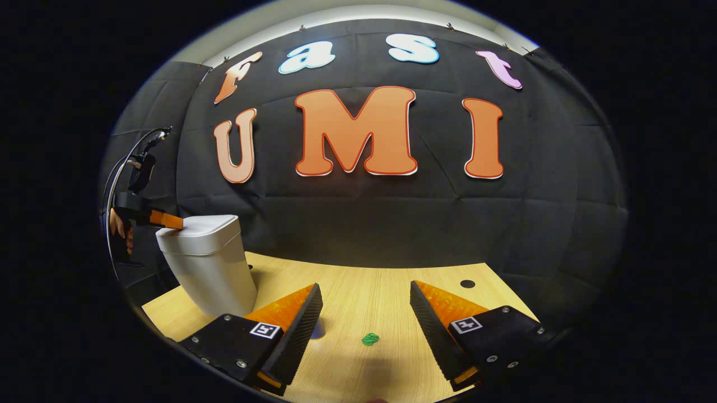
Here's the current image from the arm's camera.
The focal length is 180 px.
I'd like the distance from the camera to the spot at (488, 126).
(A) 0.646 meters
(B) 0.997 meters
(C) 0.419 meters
C

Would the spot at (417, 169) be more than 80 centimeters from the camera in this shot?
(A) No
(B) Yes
A

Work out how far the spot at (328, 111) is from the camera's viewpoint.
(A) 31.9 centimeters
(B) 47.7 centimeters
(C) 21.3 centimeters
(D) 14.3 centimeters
B

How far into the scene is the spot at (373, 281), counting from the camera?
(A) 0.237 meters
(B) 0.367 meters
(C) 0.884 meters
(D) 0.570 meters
D

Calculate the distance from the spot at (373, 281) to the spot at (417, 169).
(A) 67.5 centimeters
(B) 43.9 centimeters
B

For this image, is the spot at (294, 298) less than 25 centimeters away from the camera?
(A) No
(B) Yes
B

